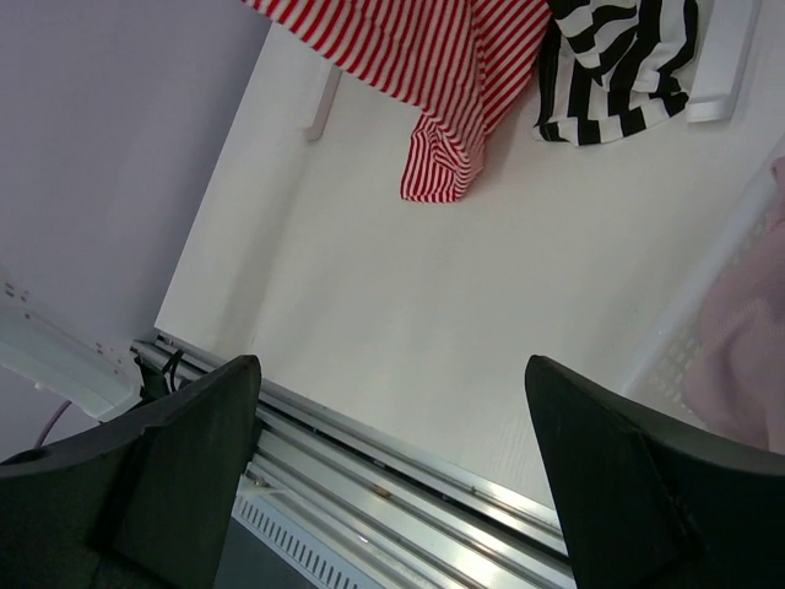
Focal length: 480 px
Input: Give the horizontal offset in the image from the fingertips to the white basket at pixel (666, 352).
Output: Looks like 207 millimeters right.
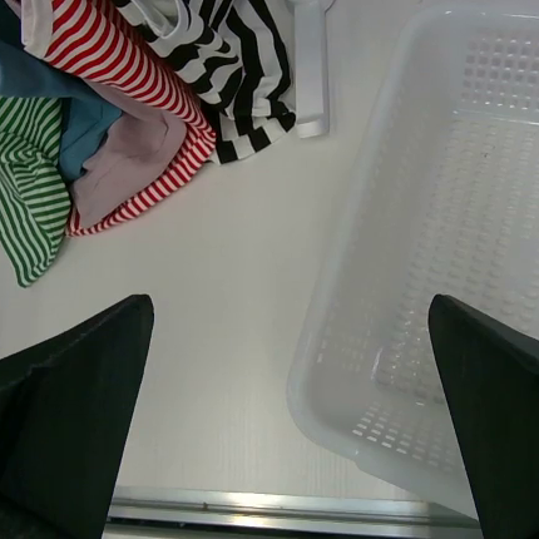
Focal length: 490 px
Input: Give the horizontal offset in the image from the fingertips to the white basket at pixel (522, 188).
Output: Looks like 203 millimeters right.
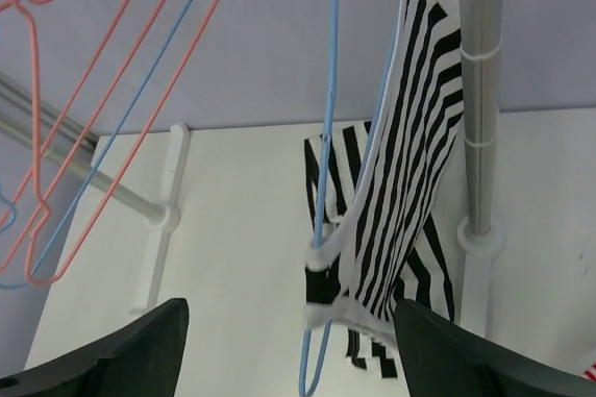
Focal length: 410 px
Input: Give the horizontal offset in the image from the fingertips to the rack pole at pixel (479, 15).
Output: Looks like 95 millimeters right.
